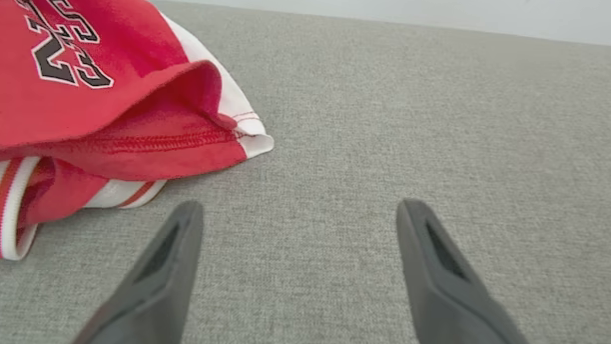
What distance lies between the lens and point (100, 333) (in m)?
0.07

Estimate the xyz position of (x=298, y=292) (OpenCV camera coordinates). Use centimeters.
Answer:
(-0.3, 4.4, 17.6)

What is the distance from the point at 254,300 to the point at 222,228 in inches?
1.38

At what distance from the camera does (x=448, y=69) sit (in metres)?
0.33

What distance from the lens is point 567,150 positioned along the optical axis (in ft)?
0.86

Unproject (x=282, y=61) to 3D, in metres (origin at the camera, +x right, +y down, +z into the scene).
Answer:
(-0.016, -0.069, 0.307)

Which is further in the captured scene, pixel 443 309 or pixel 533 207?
pixel 533 207

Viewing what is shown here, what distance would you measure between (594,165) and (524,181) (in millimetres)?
47

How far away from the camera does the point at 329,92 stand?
0.28 m

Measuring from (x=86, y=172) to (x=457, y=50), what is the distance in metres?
0.28

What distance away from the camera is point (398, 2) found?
1.867 ft

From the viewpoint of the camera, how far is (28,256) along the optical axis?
0.17m

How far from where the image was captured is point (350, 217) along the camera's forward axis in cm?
20.5

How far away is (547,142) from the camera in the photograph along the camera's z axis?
0.866 feet

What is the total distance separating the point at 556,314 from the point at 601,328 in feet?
0.05

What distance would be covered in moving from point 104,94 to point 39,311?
8.3cm

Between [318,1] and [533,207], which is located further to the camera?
[318,1]

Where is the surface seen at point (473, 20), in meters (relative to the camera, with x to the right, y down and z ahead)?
(0.198, -0.179, 0.583)

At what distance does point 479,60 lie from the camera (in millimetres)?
350

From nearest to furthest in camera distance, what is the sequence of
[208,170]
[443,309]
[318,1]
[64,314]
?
[443,309] → [64,314] → [208,170] → [318,1]

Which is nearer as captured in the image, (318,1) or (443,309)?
(443,309)

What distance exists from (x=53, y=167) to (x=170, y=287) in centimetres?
10.9

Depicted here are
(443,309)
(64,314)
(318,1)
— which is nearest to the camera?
(443,309)
